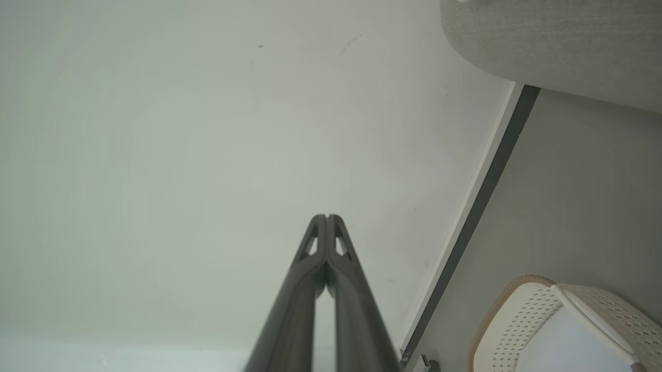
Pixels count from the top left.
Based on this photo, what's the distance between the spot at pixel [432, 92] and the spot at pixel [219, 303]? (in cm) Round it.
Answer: My estimate is 81 cm.
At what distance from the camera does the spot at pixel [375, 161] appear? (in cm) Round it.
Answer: It's roughly 62 cm from the lens.
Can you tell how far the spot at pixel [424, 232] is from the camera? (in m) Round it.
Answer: Somewhere near 0.72 m.
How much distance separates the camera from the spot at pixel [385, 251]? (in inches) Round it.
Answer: 29 in, roughly.
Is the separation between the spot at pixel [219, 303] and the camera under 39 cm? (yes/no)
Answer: No.
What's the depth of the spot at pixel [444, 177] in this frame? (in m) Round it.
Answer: The spot at pixel [444, 177] sits about 0.65 m away.
